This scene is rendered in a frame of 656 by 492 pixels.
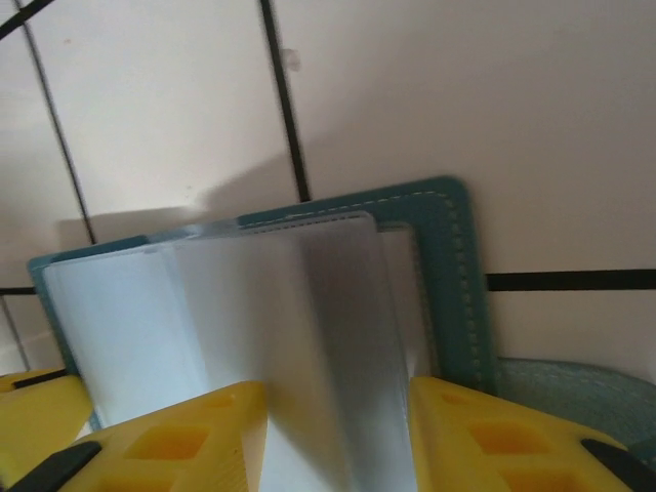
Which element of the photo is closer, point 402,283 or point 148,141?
point 402,283

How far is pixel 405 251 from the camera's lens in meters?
0.09

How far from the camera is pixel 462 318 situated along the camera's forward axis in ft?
0.28

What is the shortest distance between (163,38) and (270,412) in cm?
10.5

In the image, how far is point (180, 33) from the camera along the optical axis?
108 millimetres

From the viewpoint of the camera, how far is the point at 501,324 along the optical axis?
0.288 feet

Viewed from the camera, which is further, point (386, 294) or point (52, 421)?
point (52, 421)

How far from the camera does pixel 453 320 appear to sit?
8.7 centimetres

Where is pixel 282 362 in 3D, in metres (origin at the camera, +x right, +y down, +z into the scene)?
(-0.010, 0.025, 0.091)

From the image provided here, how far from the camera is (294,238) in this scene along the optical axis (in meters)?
0.08

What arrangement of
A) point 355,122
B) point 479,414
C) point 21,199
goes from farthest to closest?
point 21,199 → point 355,122 → point 479,414

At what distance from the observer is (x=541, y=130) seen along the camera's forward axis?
74 mm

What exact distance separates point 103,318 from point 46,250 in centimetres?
6.8

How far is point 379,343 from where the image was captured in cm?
9.0

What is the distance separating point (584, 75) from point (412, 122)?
31mm

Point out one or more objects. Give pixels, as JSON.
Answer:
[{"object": "clear sleeves", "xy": [309, 309]}]

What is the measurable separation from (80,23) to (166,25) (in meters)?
0.04

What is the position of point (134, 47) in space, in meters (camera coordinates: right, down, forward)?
(-0.057, -0.060, 0.118)
